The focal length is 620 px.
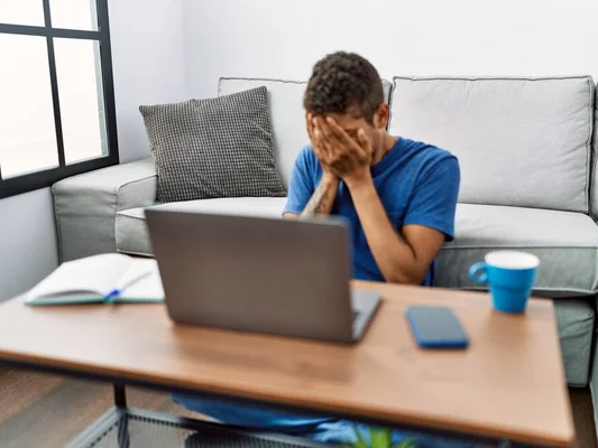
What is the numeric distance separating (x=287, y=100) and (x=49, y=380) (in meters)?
1.37

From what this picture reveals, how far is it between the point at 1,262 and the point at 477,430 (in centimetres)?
192

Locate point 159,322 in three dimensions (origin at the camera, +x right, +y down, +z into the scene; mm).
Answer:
(-220, 155, 983)

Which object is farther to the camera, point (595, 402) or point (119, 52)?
point (119, 52)

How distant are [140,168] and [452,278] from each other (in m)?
1.32

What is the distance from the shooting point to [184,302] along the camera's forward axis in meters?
0.94

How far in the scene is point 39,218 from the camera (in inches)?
90.9

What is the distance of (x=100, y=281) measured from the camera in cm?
110

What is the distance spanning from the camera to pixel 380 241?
1.25 metres

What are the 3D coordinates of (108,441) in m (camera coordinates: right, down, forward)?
(-0.38, 0.44, 1.25)

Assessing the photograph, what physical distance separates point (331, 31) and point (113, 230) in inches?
52.1

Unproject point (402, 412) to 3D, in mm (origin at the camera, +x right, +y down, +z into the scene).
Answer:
(120, 220, 717)

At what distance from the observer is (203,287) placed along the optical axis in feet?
2.99

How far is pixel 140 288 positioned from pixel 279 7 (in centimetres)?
207

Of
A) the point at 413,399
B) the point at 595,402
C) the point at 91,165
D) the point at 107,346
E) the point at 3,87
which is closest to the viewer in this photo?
the point at 413,399

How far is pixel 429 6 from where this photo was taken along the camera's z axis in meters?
2.60

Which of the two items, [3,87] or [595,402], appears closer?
[595,402]

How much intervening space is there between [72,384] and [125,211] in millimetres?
589

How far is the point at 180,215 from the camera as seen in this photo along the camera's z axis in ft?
2.83

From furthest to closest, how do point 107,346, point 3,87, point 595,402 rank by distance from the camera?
1. point 3,87
2. point 595,402
3. point 107,346

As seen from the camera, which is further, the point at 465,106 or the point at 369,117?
the point at 465,106

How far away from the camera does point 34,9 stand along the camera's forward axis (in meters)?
2.30

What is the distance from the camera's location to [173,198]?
2.37 metres
